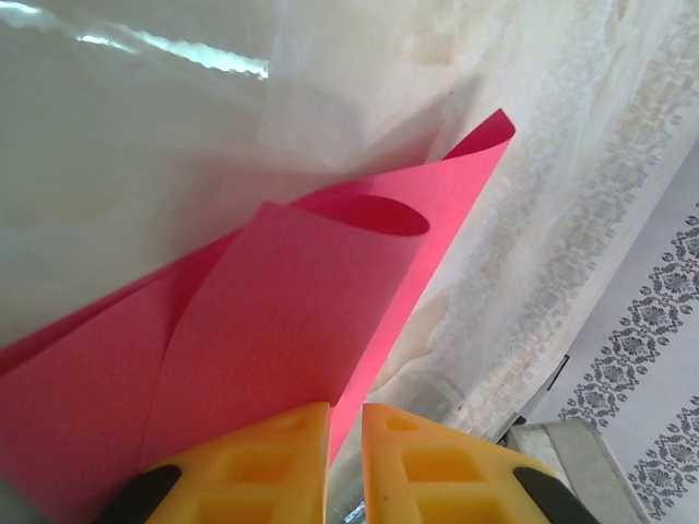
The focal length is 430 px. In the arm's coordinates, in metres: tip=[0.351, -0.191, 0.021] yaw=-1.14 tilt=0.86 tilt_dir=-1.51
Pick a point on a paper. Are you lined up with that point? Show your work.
Paper: at (280, 317)
Where the gripper would land if lowered straight down: (335, 413)
Offset right in the picture ≈ -0.010 m
Offset up in the picture ≈ 0.039 m
Picture right, in the arm's axes = (cos(yaw), sin(yaw)) = (cos(-1.14), sin(-1.14)) = (0.418, -0.909)
Picture up, in the arm's axes = (-sin(yaw), cos(yaw)) = (0.909, 0.418)
Move = offset right · picture right + offset up · picture up = -0.010 · (0.418, -0.909) + 0.039 · (0.909, 0.418) = (0.031, 0.025) m
Goal = tip + move = (0.351, -0.191) + (0.031, 0.025) = (0.382, -0.166) m
Length of the move = √(0.031² + 0.025²) = 0.040 m
Lined up (within 0.02 m)? 0.040 ≥ 0.02, so no
